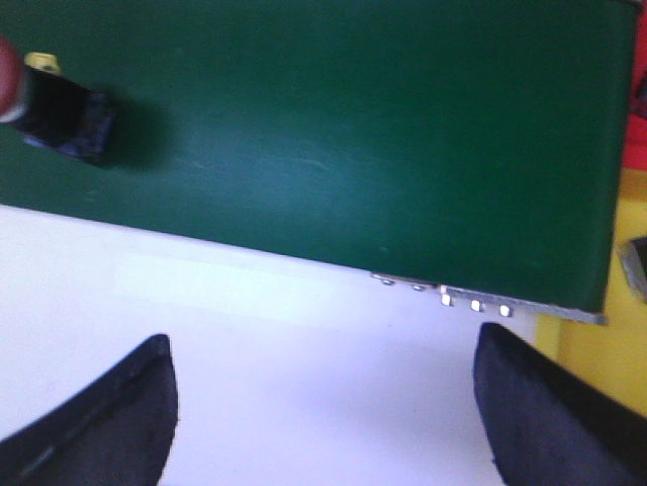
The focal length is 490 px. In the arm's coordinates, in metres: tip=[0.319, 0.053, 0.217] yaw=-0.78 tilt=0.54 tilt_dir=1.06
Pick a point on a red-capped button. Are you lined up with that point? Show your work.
Red-capped button: pixel (10, 58)
Spot straight below the gripper: (378, 329)
Gap right in the image ≈ -0.150 m
Gap up in the image ≈ 0.129 m
Image right, in the arm's axes = (cos(yaw), sin(yaw)) = (cos(-0.78), sin(-0.78)) = (0.711, -0.703)
Image up, in the arm's axes = (-sin(yaw), cos(yaw)) = (0.703, 0.711)
Move = gap right × image right + gap up × image up = -0.150 × (0.711, -0.703) + 0.129 × (0.703, 0.711) = (-0.016, 0.197) m
Goal = tip + move = (0.319, 0.053) + (-0.016, 0.197) = (0.303, 0.250) m
Length of the move = √((-0.016)² + 0.197²) = 0.198 m
Lined up (within 0.02 m)? 0.198 ≥ 0.02, so no
